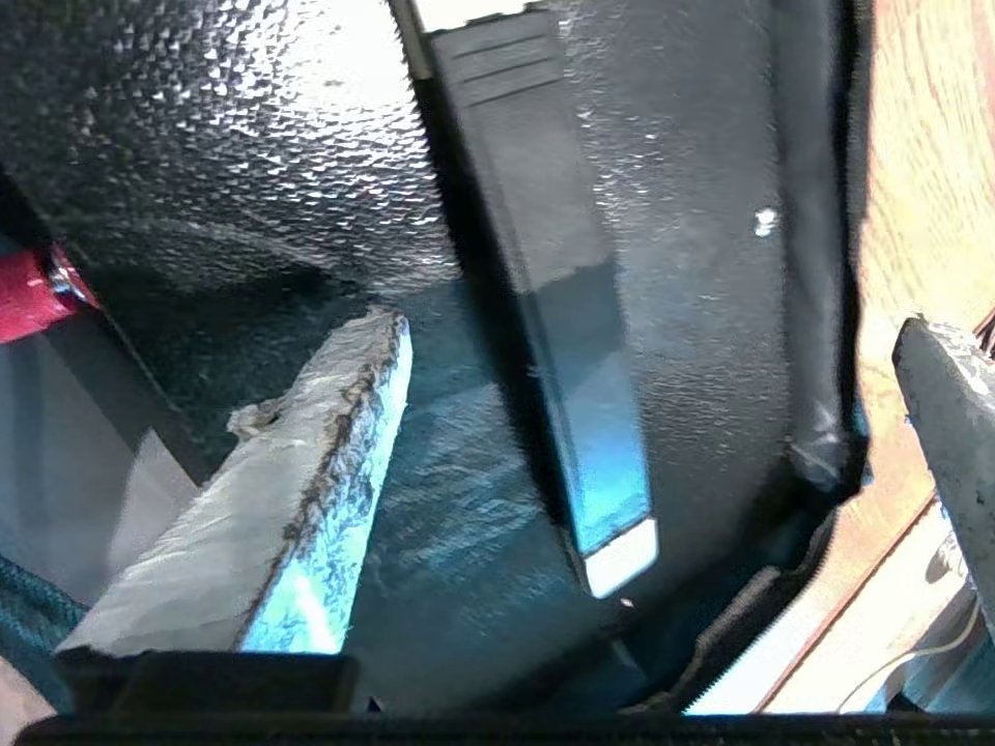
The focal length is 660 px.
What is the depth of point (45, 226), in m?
0.19
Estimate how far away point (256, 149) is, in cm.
21.0
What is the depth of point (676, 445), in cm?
36.9
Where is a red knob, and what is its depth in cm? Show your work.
Position in the image: (0, 295)
Endpoints: (10, 254), (33, 334)
Apparent size = √((33 − 10)² + (334 − 254)²) = 83 px
Actual size ≈ 2.4 cm
Distance = focal length × actual size / apparent size = 660 × 2.4 / 83 = 19.1 cm
